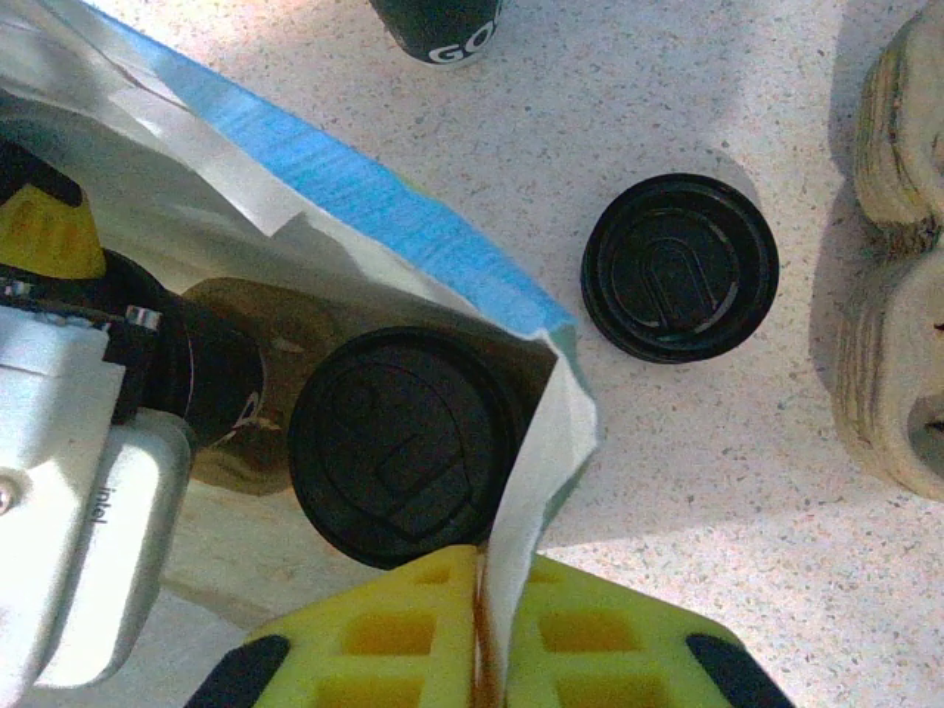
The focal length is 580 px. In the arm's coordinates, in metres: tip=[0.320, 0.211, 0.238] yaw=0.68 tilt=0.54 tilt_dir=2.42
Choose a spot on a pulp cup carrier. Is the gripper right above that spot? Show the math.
Pulp cup carrier: pixel (901, 295)
Where the gripper would land: (513, 485)
Offset right in the image: about 0.152 m
Offset up in the image: about 0.069 m
Image right, in the arm's axes = (cos(yaw), sin(yaw)) = (cos(0.68), sin(0.68)) = (0.778, 0.629)
Image up, in the arm's axes = (-sin(yaw), cos(yaw)) = (-0.629, 0.778)
Move = offset right * image right + offset up * image up = 0.152 * (0.778, 0.629) + 0.069 * (-0.629, 0.778) = (0.075, 0.149) m
Goal = tip + move = (0.320, 0.211) + (0.075, 0.149) = (0.395, 0.360) m
Distance to move = sqrt(0.075^2 + 0.149^2) = 0.167 m
Lined up (within 0.02 m)? 0.167 >= 0.02, so no
